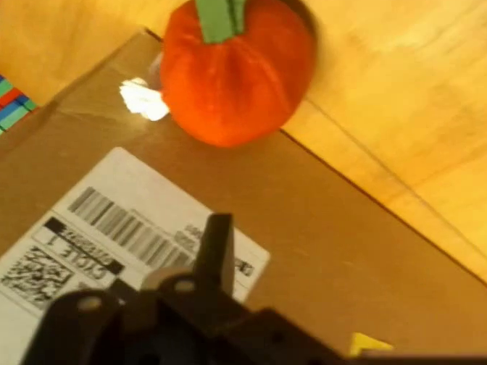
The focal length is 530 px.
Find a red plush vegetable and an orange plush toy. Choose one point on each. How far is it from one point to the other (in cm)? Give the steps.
Red plush vegetable: pixel (235, 80), depth ≈ 24.4 cm
Orange plush toy: pixel (238, 43), depth ≈ 24.1 cm
Offset across the image ≈ 1.6 cm
Depth offset = 24.4 − 24.1 = 0.3 cm
Straight-line distance = √(offset across the image² + depth offset²) = √(1.6² + 0.3²) = 1.6 cm
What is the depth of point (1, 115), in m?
0.692
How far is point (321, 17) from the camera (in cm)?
27.4
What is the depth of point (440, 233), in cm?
33.6
